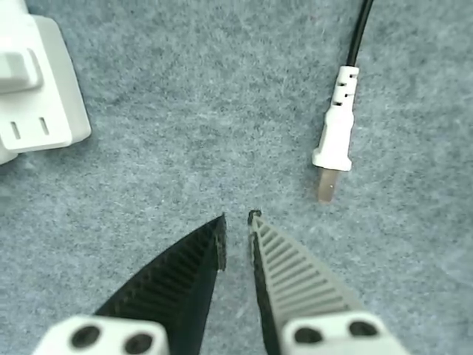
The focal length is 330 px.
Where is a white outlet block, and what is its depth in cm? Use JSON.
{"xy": [36, 95], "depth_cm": 12.4}
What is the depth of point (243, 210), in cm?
16.0
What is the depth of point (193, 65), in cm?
13.5
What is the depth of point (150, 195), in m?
0.16
